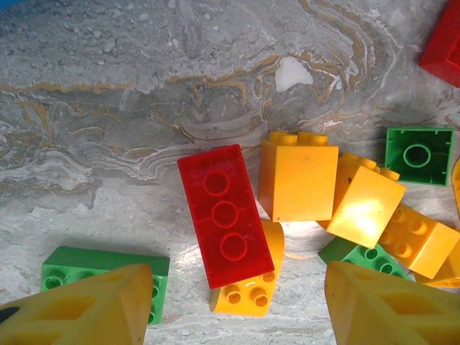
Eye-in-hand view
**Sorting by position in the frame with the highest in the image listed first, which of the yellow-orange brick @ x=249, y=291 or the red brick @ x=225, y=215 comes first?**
the red brick

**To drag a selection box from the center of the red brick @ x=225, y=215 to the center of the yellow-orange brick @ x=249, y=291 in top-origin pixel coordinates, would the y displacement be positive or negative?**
positive

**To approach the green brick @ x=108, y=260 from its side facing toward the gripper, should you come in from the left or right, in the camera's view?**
right

